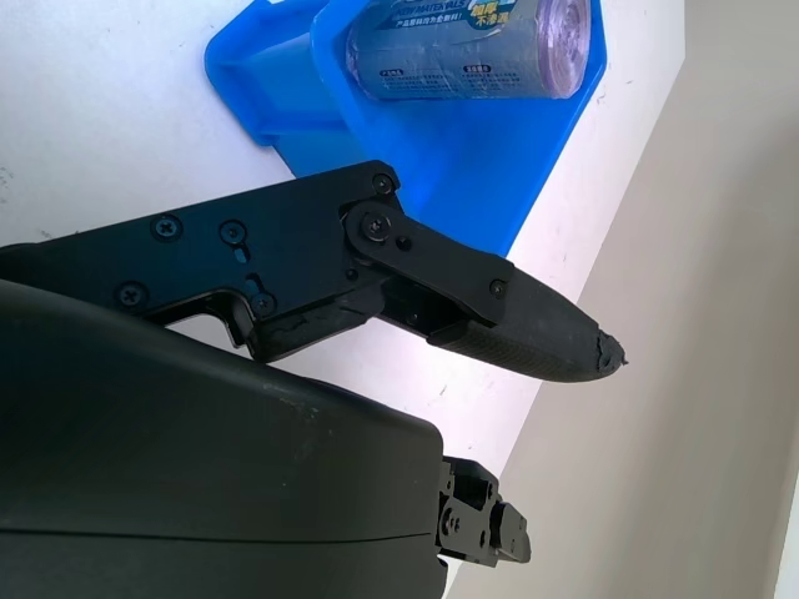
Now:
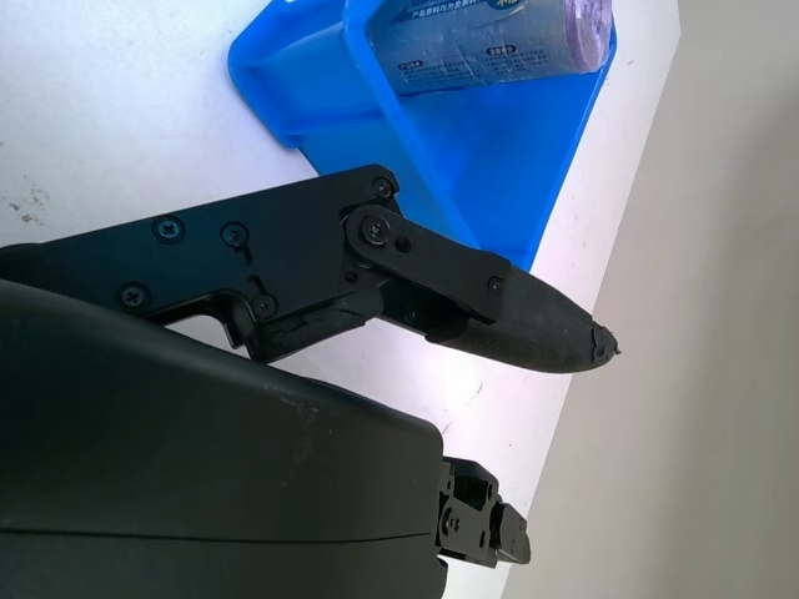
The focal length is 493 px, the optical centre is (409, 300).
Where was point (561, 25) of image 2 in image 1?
[534, 52]
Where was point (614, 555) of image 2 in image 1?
[565, 562]
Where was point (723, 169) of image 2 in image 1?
[711, 194]
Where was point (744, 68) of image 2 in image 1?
[742, 96]
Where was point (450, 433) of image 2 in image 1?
hidden
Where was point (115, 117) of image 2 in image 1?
[86, 103]
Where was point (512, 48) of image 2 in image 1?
[487, 67]
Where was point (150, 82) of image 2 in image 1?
[125, 71]
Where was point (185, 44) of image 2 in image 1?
[164, 35]
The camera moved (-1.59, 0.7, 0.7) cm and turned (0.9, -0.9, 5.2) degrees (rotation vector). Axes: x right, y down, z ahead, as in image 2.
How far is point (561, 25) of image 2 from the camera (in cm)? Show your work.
In image 1: (534, 52)
Lens distortion: small
Corrected for the turn = (534, 52) rotated by (-0.9, 0.9, -5.2) degrees = (519, 50)
Parallax in x = 519 − 561 = -42 px
Pixels from centre = 519 − 409 = 110 px
Depth = (focal length × move right − pixels from centre × move ahead) ÷ parallax = (493 × (-1.59) − 110 × 0.7) ÷ (-42) = (-783.87 − 77) ÷ (-42) = -860.87 ÷ (-42) = 20.5 cm
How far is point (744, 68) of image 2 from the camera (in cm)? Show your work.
In image 1: (742, 96)
Lens distortion: small
Corrected for the turn = (742, 96) rotated by (-0.9, 0.9, -5.2) degrees = (731, 73)
Parallax in x = 731 − 744 = -13 px
Pixels from centre = 731 − 409 = 322 px
Depth = (focal length × move right − pixels from centre × move ahead) ÷ parallax = (493 × (-1.59) − 322 × 0.7) ÷ (-13) = (-783.87 − 225.4) ÷ (-13) = -1009.27 ÷ (-13) = 77.6 cm
